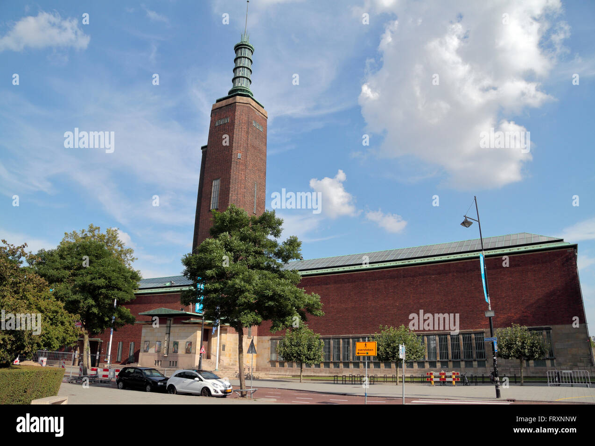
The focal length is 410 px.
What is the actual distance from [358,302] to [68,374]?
102ft

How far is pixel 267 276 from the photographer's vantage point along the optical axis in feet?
82.2

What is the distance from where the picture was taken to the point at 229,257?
25160 millimetres

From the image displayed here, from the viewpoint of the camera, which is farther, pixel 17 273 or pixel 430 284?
pixel 430 284

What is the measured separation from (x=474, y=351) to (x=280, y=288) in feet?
89.1

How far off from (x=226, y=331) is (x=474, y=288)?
2926cm

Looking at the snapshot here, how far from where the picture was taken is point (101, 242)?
52832 millimetres

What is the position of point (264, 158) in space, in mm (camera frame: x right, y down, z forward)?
(-5376, -10401, 66920)

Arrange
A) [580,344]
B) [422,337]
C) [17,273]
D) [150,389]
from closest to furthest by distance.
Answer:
[17,273], [150,389], [580,344], [422,337]

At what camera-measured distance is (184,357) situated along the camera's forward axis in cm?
4294

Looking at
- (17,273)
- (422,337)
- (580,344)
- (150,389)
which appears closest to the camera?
(17,273)

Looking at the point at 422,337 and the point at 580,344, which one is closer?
the point at 580,344

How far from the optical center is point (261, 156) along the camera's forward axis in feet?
218

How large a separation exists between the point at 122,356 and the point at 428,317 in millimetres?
41886

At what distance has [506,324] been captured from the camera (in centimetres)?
4041

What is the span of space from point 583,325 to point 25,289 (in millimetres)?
42805

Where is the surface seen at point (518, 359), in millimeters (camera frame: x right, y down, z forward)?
(20154, 12462, 37812)

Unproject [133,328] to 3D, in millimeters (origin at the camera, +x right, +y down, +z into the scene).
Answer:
(-23271, 14960, 58464)

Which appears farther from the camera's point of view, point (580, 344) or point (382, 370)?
point (382, 370)

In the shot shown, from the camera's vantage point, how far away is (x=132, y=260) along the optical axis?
2447 inches

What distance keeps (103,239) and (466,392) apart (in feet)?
172

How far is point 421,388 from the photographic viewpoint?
32.1 m

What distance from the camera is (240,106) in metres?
65.1
